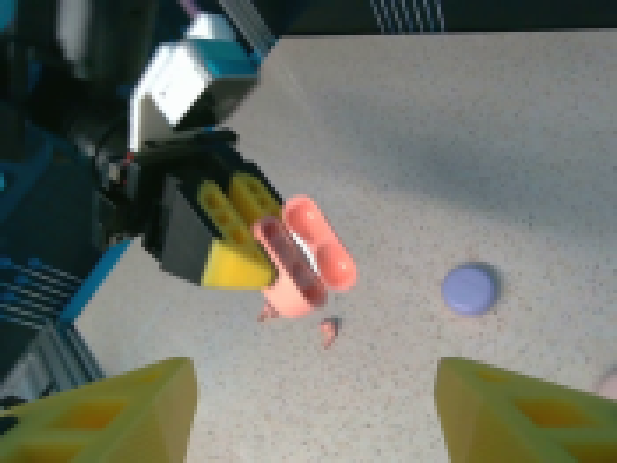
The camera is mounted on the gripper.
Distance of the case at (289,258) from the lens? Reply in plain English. It's about 21.0 centimeters away.
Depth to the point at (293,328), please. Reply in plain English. Depth: 45.0 centimeters.
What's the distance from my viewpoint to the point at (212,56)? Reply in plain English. Roughly 17.2 centimeters.
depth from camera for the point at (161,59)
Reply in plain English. 17.4 centimeters or so.
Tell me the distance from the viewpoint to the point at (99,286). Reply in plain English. Close to 69.7 centimeters.
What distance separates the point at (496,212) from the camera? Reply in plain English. 39.5 centimeters from the camera.
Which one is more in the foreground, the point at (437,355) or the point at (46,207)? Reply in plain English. The closer one is the point at (437,355).
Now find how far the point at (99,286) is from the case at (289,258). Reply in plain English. They're about 62.4 centimeters apart.
